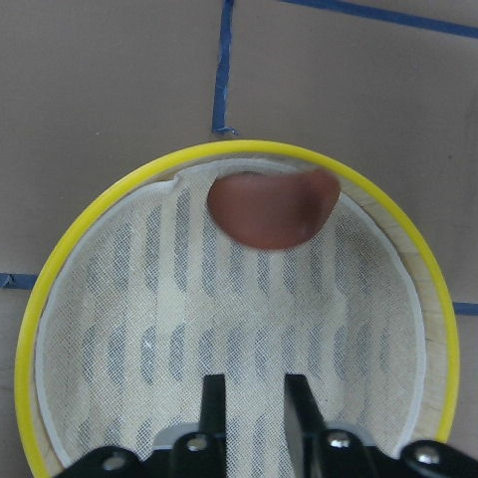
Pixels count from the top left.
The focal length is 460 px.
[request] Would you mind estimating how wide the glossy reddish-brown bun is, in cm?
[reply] 4 centimetres
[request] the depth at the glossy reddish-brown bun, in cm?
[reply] 27 centimetres
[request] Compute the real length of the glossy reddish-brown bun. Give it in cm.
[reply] 7 centimetres
